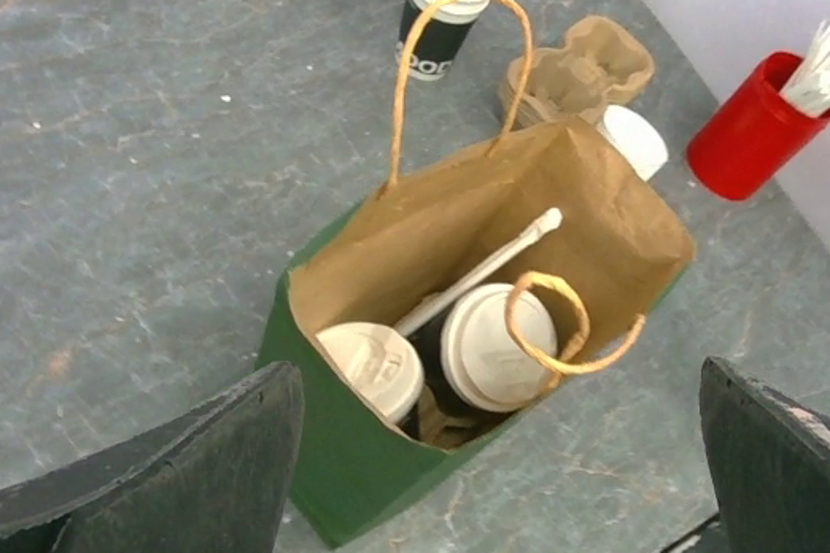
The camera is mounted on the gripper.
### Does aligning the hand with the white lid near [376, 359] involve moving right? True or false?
false

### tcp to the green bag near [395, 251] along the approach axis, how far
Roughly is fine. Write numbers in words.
two hundred nine millimetres

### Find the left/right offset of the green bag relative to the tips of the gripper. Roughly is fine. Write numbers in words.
left: sixty-six millimetres

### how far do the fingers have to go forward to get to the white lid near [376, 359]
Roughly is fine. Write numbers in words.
one hundred sixty-one millimetres

